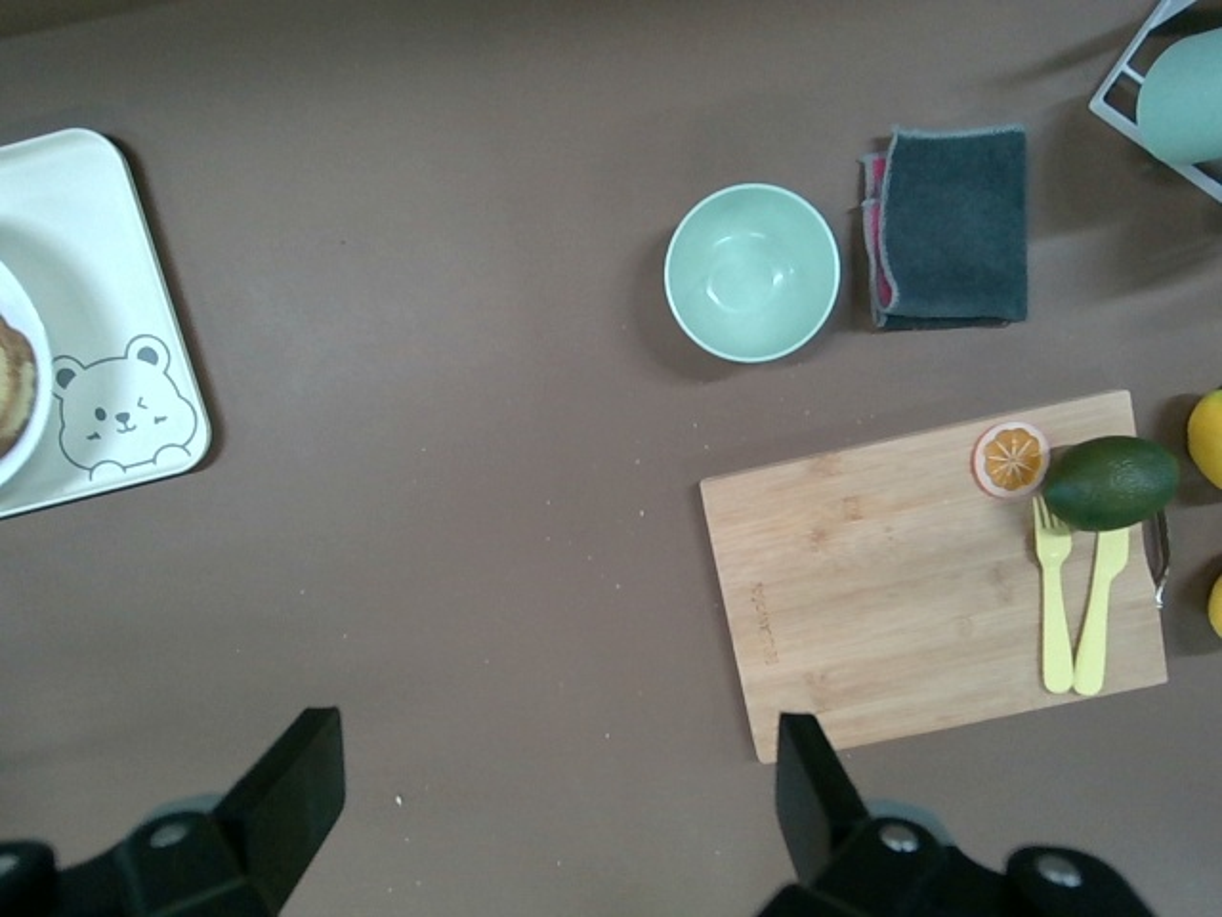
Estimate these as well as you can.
Q1. Which way should the wrist camera pan, right or left, to bring the cutting board seen at (881, 581) to the middle of the image?
A1. right

Q2. With the camera held level facing north, which way from centre lies the cutting board seen at (881, 581), east or west?
A2. east

